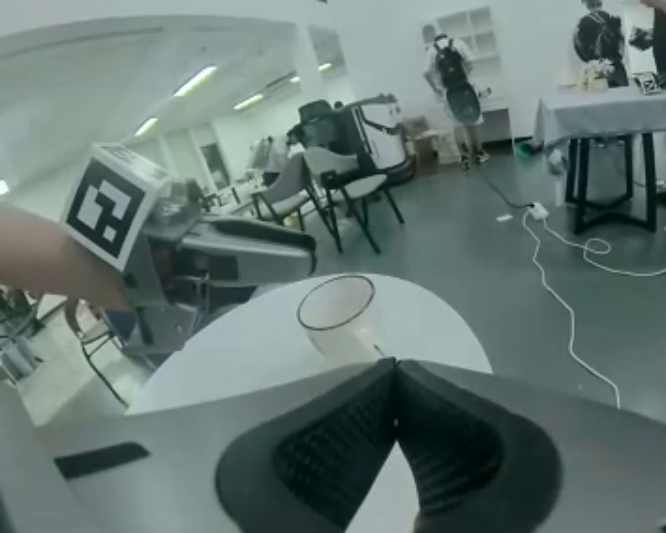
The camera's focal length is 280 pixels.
depth of pixel <501, 348> As far as I can tell, pixel <501, 348> is 1.11 metres from the camera.
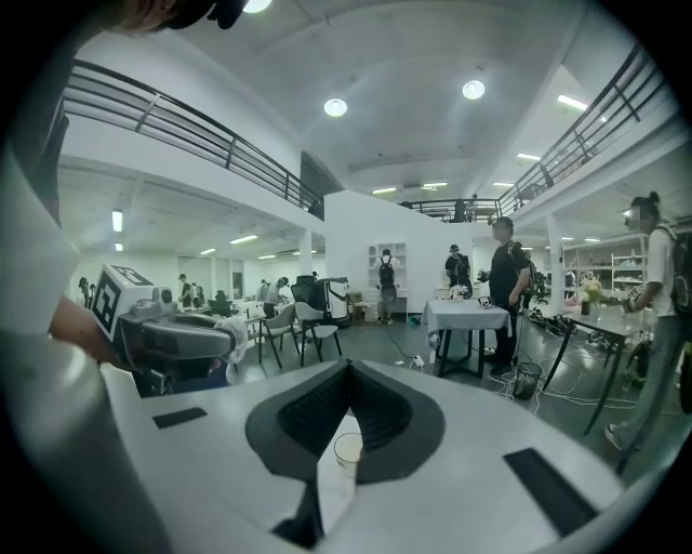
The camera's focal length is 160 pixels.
depth of pixel <426, 189> As far as I can tell, pixel <426, 189> is 8.49 metres from the camera.
